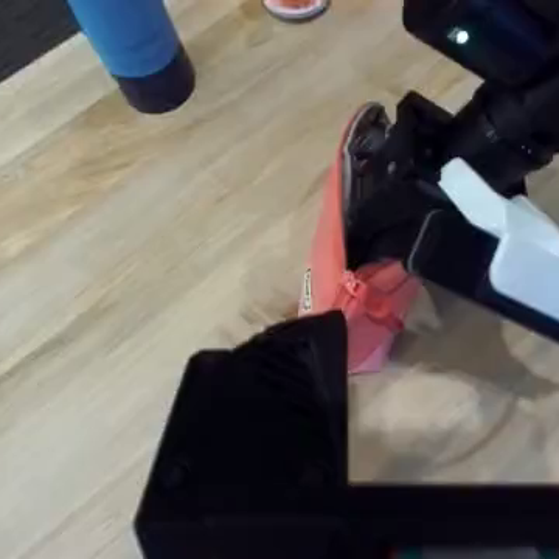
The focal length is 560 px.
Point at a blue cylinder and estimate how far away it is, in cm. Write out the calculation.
Position in the image: (128, 28)
Opposite edges: (104, 63), (174, 28)
Size in pixels = √((174 - 104)² + (63 - 28)²) = 78 px
Actual size ≈ 7.0 cm
Depth = focal length × actual size / size in pixels = 560 × 7.0 / 78 = 50.3 cm
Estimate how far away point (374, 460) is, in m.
0.466
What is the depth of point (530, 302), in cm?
23.4
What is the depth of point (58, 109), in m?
0.575
